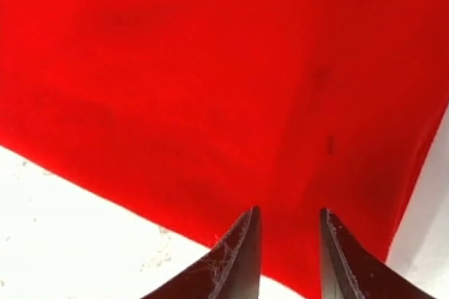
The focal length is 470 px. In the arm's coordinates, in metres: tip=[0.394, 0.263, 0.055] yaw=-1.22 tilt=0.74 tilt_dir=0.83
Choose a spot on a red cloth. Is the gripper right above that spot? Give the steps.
Red cloth: pixel (207, 45)
Spot straight below the gripper: (321, 194)
Offset right in the picture ≈ -0.046 m
Offset up in the picture ≈ 0.056 m
Picture right, in the arm's axes = (cos(yaw), sin(yaw)) = (cos(-1.22), sin(-1.22)) = (0.344, -0.939)
Picture up, in the arm's axes = (-sin(yaw), cos(yaw)) = (0.939, 0.344)
Move = offset right × picture right + offset up × picture up = -0.046 × (0.344, -0.939) + 0.056 × (0.939, 0.344) = (0.037, 0.062) m
New position = tip + move = (0.394, 0.263) + (0.037, 0.062) = (0.431, 0.325) m
Distance to move = √(0.037² + 0.062²) = 0.072 m
Lined up (within 0.02 m)? 0.072 ≥ 0.02, so no
